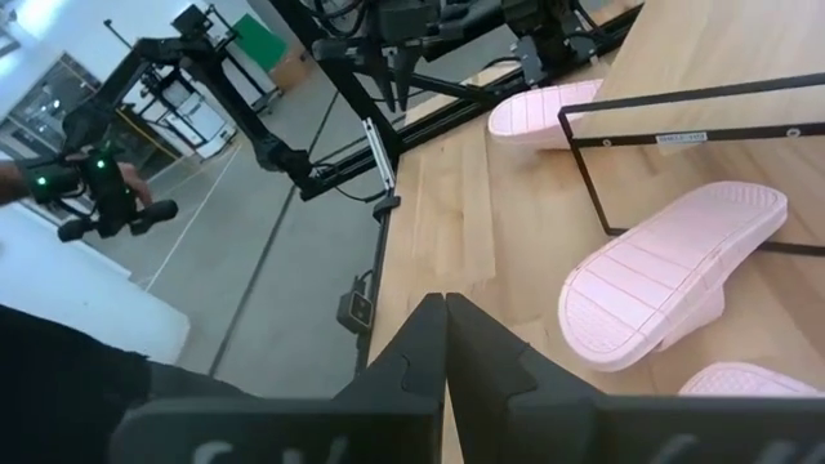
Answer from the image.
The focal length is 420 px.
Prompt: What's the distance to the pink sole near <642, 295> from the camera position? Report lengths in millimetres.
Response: Approximately 361 mm.

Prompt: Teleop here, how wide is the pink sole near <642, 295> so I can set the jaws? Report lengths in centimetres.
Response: Approximately 10.5 cm.

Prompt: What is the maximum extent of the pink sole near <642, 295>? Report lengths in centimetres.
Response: Approximately 23.6 cm.

